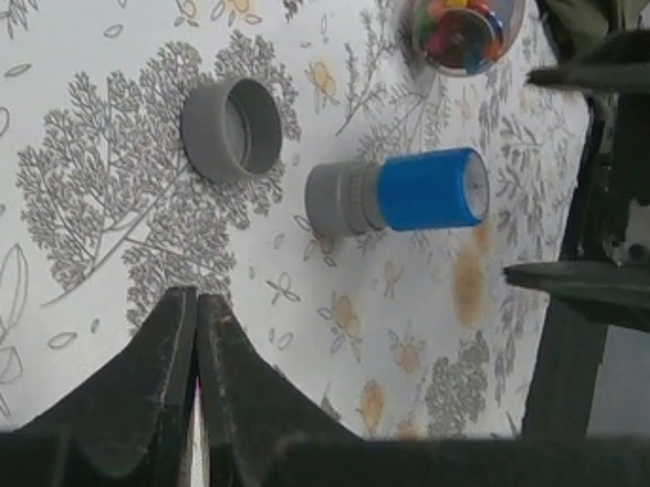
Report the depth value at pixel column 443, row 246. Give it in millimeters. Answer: 387 millimeters
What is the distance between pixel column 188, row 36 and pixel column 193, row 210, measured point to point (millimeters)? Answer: 55 millimeters
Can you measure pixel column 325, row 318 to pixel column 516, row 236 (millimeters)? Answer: 224 millimeters
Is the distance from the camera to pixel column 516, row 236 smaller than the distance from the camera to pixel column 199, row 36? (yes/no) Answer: no
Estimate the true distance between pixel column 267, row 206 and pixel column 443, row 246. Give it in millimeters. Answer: 148 millimeters
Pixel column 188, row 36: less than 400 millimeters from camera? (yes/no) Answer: yes
